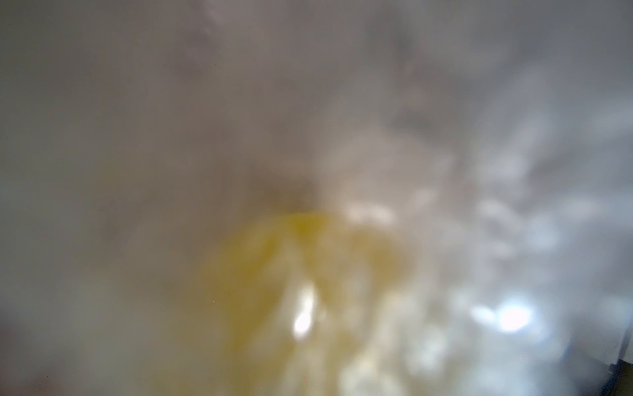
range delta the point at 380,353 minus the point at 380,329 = -7.2 cm.
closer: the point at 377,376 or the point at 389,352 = The point at 389,352.
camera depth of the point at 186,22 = 7.4 cm.
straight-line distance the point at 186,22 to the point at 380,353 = 12.8 cm.
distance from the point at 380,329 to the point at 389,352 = 8.8 cm.
